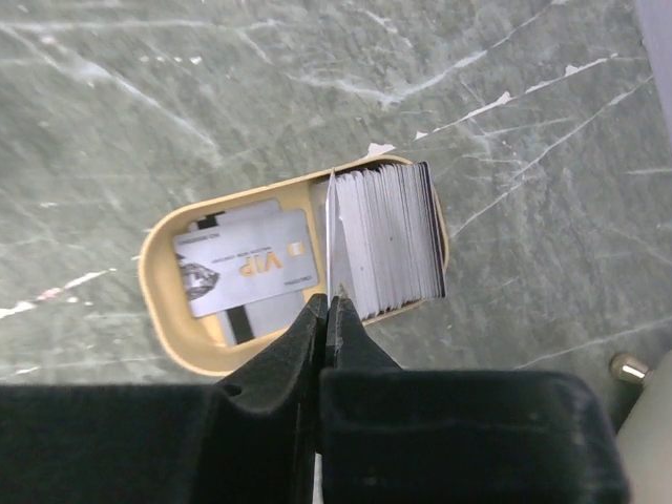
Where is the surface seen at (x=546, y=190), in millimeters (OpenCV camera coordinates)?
(180, -52, 381)

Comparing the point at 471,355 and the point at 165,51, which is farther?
the point at 471,355

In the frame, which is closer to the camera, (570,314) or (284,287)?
(284,287)

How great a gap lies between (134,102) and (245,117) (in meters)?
0.068

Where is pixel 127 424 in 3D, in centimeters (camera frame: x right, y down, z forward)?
(-1.5, 1.2, 3.2)

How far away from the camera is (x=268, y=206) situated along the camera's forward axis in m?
0.307

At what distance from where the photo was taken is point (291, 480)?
6.1 centimetres

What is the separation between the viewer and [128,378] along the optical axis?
29.4cm

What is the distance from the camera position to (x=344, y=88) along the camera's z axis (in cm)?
32.4

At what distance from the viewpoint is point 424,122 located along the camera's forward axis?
13.54 inches

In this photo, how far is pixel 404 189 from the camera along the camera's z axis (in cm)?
27.9

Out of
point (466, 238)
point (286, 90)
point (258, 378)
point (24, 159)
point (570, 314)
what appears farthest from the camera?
point (570, 314)

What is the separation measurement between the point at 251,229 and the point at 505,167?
0.695 feet

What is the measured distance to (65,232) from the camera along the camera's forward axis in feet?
0.915

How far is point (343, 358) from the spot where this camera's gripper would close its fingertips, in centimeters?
5.9

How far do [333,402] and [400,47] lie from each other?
0.346 metres

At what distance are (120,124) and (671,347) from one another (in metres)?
0.520

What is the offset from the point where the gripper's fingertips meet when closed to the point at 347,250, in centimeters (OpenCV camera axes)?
(0.8, -1.9, 12.1)

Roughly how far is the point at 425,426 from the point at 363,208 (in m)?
0.242

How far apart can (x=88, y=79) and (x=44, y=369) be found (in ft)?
0.582

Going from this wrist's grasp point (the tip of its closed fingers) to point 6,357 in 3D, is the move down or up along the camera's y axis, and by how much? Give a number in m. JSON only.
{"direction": "down", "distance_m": 0.045}

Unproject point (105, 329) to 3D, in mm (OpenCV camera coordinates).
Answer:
(-144, 48, 288)

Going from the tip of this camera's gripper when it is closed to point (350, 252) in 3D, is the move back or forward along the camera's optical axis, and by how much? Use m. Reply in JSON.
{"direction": "forward", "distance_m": 0.120}

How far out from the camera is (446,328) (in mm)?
360

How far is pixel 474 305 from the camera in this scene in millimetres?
367

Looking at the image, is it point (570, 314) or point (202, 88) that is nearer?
point (202, 88)

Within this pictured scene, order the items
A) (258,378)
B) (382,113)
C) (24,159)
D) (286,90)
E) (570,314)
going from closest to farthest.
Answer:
(258,378) < (24,159) < (286,90) < (382,113) < (570,314)
